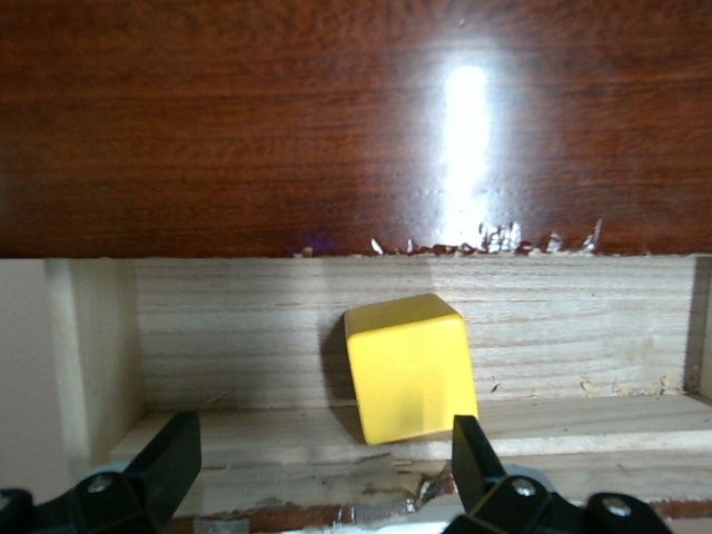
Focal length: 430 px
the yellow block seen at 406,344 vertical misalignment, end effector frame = 0.03 metres up
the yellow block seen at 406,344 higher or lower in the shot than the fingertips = Higher
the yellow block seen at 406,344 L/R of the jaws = Right
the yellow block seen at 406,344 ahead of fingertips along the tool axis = 0.02 metres
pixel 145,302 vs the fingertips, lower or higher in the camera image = Higher
